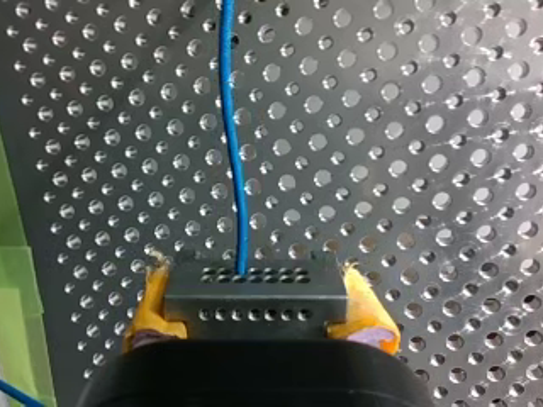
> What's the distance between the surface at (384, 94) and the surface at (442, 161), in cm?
4.7 cm
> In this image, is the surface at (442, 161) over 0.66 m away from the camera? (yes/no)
No
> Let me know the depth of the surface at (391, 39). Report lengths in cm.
26.6 cm
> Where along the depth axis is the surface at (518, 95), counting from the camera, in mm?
260 mm
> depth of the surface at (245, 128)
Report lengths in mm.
286 mm
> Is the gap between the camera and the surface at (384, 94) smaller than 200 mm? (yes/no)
No
